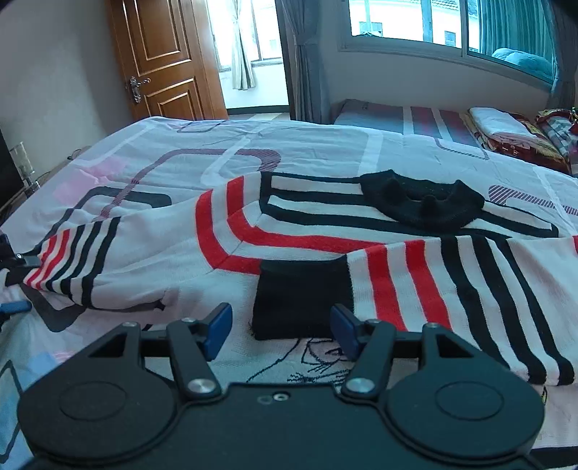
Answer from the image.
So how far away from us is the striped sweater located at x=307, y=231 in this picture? 263 mm
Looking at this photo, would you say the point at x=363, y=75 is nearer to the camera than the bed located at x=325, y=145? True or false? false
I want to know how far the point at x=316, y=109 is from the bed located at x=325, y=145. 1441 mm
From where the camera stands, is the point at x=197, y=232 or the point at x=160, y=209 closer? the point at x=197, y=232
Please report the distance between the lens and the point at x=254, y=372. 166 mm
